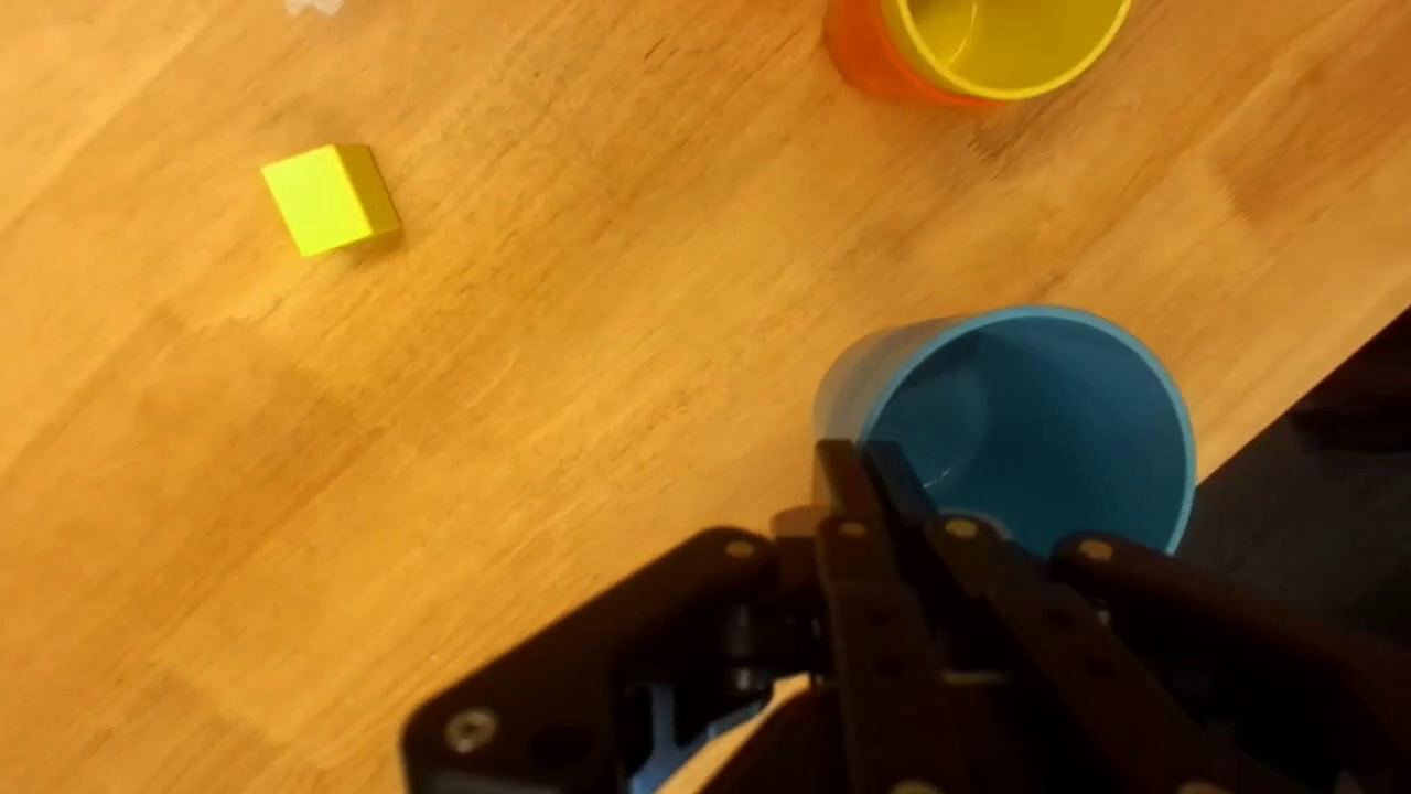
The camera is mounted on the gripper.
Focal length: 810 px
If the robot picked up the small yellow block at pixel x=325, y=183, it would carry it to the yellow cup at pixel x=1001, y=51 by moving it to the right in the frame.
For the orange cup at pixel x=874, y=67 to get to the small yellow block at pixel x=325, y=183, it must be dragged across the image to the left.
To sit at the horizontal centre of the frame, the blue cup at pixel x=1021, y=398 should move left.
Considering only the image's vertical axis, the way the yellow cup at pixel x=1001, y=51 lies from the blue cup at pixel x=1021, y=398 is up.
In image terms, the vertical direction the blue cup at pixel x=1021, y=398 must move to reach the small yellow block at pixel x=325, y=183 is up.
